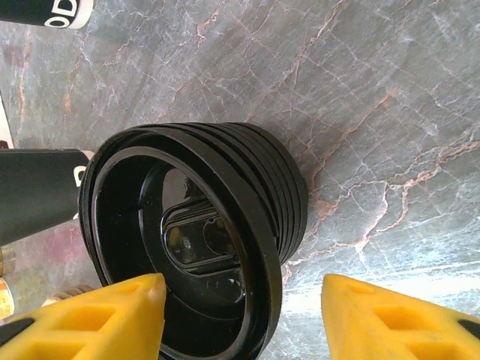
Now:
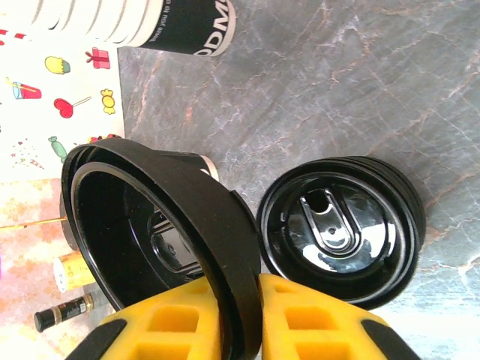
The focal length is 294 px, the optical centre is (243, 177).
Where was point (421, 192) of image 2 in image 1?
[306, 159]
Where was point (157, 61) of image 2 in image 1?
[26, 45]
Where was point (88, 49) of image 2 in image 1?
out of view
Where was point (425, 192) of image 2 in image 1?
[310, 158]
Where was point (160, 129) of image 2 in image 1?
[44, 126]
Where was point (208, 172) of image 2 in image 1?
hidden
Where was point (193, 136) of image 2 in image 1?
[75, 130]
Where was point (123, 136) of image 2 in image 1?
[10, 140]
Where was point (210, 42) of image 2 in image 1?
[59, 7]
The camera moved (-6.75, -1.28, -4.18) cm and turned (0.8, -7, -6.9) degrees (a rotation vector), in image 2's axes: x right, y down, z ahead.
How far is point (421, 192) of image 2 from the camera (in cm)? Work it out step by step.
In image 1: (306, 159)
Lens distortion: small
Corrected for the turn = (306, 159) rotated by (-0.8, 7, 6.9) degrees = (346, 173)
Shift in x = 346 - 421 = -75 px
Pixels from centre = 346 - 243 = 103 px
Depth = (focal length * move right - pixels from centre * move ahead) / shift = (294 * (-6.75) - 103 * (-4.18)) / (-75) = (-1984.5 - (-430.54)) / (-75) = -1553.96 / (-75) = 20.7 cm
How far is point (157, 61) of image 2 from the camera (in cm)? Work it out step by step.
In image 1: (26, 45)
Lens distortion: small
Corrected for the turn = (26, 45) rotated by (-0.8, 7, 6.9) degrees = (93, 38)
Shift in x = 93 - 157 = -64 px
Pixels from centre = 93 - 243 = -150 px
Depth = (focal length * move right - pixels from centre * move ahead) / shift = (294 * (-6.75) - (-150) * (-4.18)) / (-64) = (-1984.5 - 627) / (-64) = -2611.5 / (-64) = 40.8 cm
